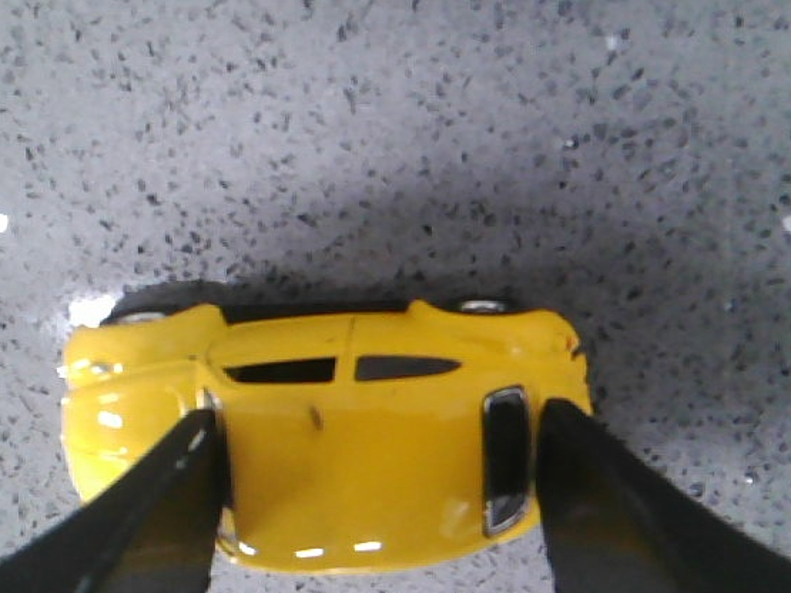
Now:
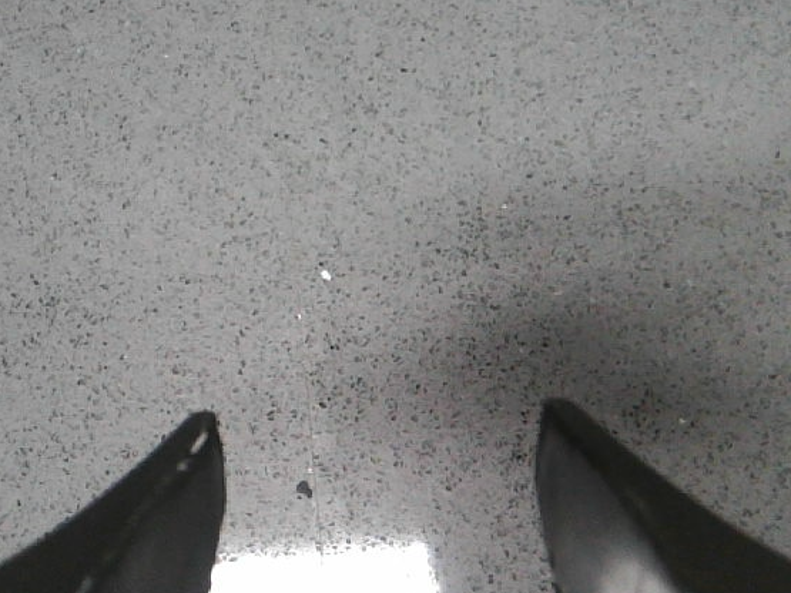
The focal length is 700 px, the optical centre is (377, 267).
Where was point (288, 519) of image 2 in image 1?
out of view
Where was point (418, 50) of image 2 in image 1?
out of view
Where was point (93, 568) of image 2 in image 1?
on the gripper
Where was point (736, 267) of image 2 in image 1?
out of view
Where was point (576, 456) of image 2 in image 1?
on the gripper
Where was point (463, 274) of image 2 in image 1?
out of view
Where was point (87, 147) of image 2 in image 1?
out of view
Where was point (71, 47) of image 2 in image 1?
out of view
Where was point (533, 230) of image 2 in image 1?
out of view
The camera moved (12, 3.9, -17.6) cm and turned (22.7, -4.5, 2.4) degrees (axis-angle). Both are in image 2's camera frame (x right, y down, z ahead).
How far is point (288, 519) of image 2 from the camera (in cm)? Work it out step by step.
Same point in image 1: out of view, so can't triangulate
Depth by eye ≈ 28.7 cm
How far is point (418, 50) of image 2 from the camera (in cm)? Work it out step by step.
Same point in image 1: out of view, so can't triangulate
Depth by eye ≈ 32.6 cm
